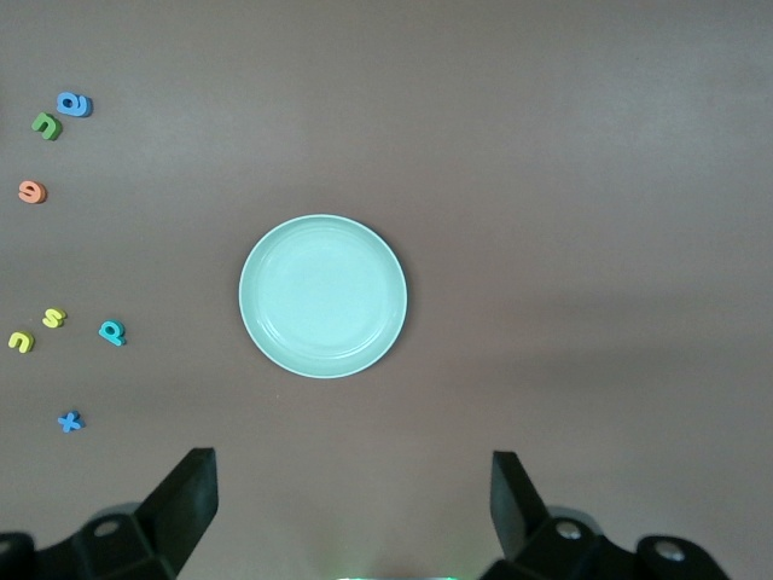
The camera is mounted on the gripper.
Find the distance between the blue plate and the camera. Measure in metres. Roughly is fine. Number only.
=> 0.57
Planning a pinch grasp: is the blue plate narrower than the 0.5 m finger gap? Write 1 for yes and 0 for no.
=> 1
